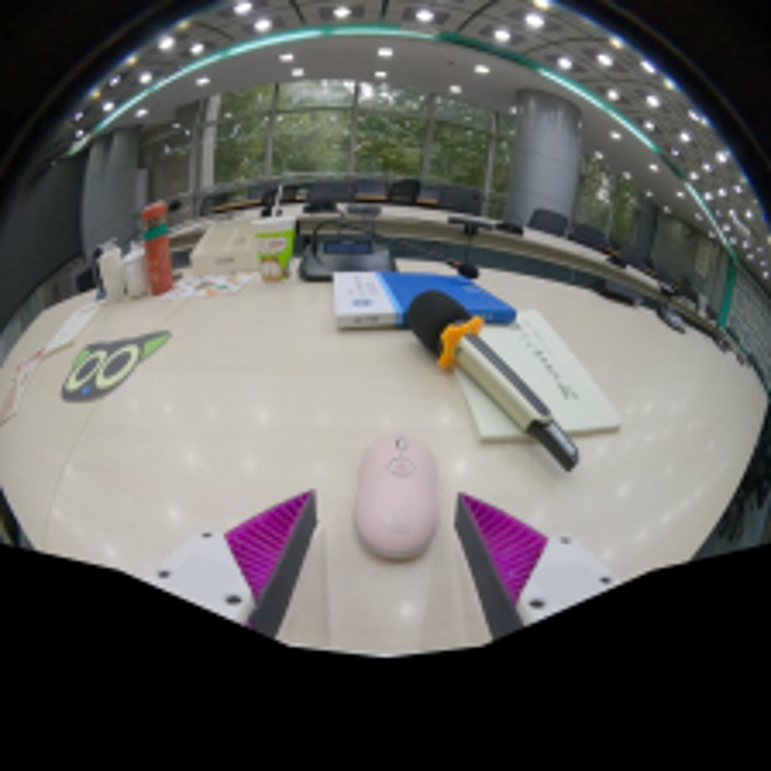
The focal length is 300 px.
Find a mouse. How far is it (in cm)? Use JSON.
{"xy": [397, 500], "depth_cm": 18.9}
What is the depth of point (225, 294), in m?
0.52
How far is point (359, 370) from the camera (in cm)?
35.3
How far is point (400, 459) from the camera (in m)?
0.22
